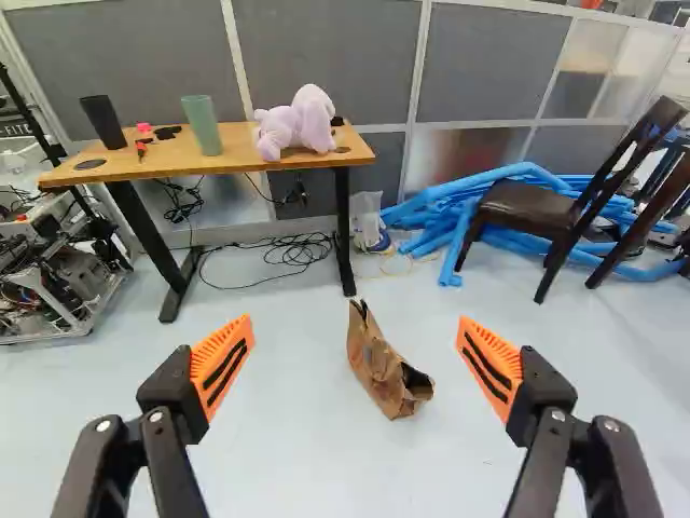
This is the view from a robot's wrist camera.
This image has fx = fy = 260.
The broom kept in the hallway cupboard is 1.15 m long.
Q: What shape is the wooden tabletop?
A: The wooden tabletop is rectangular.
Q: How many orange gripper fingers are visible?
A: Two fingers
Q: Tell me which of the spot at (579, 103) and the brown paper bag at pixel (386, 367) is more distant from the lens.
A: the spot at (579, 103)
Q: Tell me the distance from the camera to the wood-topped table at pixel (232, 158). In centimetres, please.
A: 88 cm
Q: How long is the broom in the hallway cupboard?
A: 1.15 m
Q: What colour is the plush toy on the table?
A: The plush toy is light purple.
